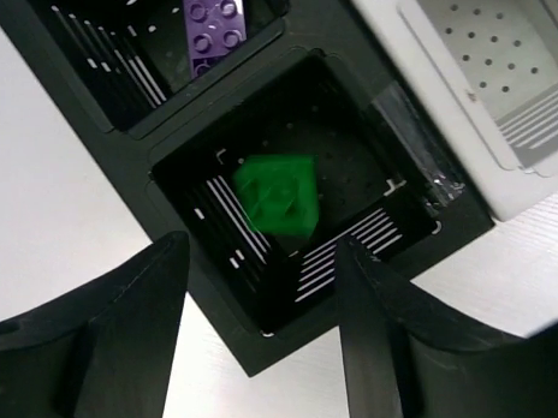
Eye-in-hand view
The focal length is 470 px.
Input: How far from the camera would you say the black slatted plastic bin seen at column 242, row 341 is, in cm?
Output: 17.5 centimeters
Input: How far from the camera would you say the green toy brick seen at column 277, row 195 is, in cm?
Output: 24.6 centimeters
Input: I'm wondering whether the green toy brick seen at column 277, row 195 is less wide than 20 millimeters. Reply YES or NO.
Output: NO
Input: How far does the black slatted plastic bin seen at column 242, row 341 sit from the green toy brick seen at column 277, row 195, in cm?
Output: 9.0 centimeters
